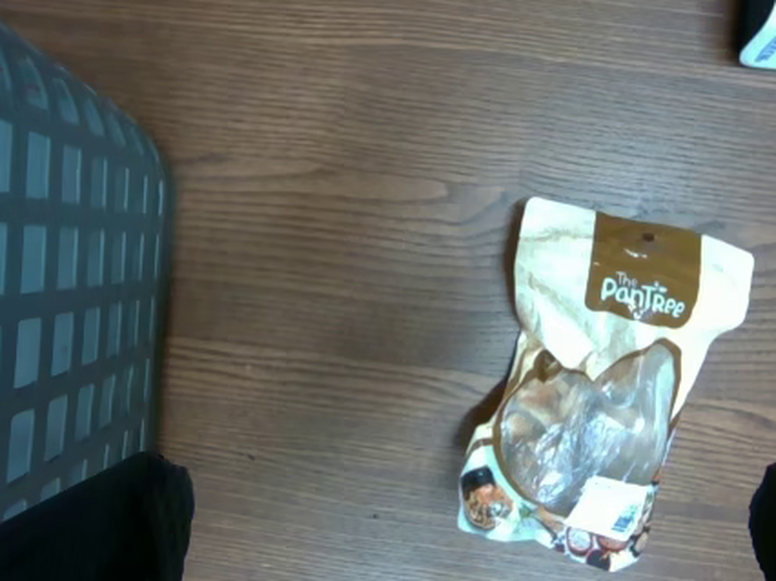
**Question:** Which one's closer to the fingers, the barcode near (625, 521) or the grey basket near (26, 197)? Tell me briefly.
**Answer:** The grey basket sits closer.

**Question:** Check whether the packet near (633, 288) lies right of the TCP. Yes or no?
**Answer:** yes

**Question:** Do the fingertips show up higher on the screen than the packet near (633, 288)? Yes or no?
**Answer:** No.

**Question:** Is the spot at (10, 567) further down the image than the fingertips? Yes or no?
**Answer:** Yes.

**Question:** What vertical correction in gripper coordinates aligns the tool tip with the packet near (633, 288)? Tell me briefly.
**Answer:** It's 8.8 cm down in the gripper's frame.

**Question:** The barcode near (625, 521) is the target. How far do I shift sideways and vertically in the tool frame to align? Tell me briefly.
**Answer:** Go 10.2 cm to the right and 22.9 cm down.

